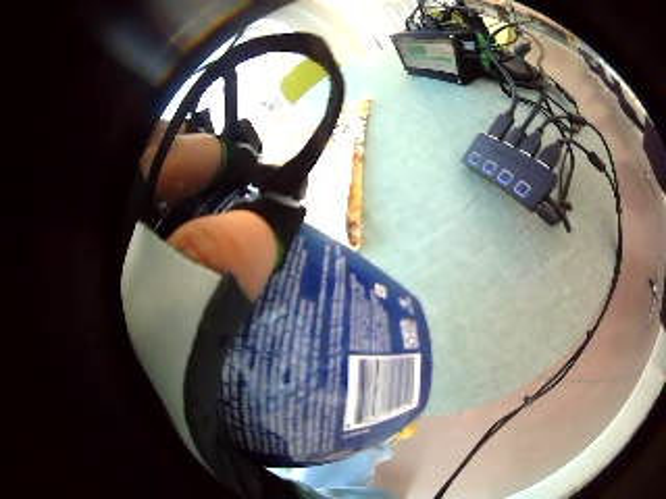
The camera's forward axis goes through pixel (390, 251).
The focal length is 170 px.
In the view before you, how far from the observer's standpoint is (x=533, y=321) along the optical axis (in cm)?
11.9

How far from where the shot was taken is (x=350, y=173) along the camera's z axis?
208mm

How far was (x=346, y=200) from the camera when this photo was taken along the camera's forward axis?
0.675 feet
